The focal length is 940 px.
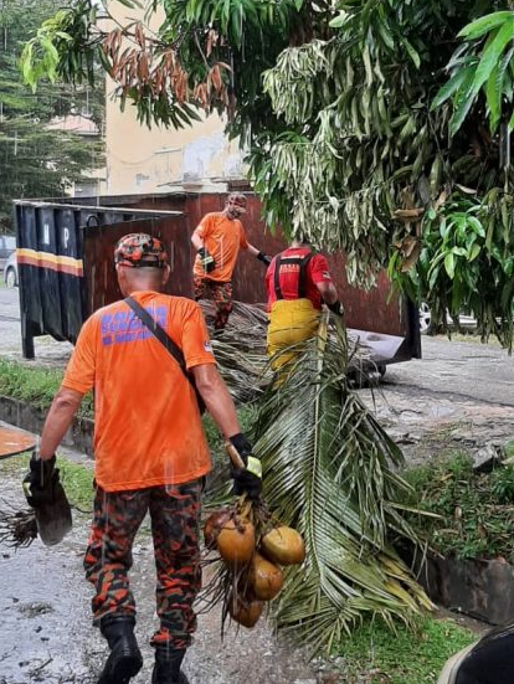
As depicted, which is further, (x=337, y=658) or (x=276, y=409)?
(x=276, y=409)

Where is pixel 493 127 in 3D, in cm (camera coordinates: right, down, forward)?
(71, -65, 280)

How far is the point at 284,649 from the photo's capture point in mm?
4255

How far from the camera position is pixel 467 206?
3.78m

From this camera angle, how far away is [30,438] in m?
8.28

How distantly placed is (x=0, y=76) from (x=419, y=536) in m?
22.0

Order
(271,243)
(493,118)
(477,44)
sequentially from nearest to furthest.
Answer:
(493,118)
(477,44)
(271,243)

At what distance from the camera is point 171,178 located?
60.0 ft

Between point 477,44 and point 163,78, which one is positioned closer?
point 477,44

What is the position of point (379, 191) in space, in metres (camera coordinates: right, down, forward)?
(0.55, -0.67, 4.16)

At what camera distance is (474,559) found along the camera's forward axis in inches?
181

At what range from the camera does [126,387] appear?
3770 millimetres

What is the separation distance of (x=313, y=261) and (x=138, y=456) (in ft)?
11.1

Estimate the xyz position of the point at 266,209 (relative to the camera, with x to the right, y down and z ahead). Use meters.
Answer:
(0.06, -0.83, 5.80)

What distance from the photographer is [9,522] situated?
439cm

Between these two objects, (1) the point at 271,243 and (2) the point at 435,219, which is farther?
(1) the point at 271,243

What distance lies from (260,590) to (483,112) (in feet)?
7.29

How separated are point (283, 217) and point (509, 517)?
2190 millimetres

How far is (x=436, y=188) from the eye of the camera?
3970 millimetres

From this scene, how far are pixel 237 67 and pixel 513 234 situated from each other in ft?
10.4

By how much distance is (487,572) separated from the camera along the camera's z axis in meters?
4.55

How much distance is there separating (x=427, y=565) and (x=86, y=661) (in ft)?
5.78

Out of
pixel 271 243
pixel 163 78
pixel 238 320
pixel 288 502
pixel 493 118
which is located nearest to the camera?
pixel 493 118
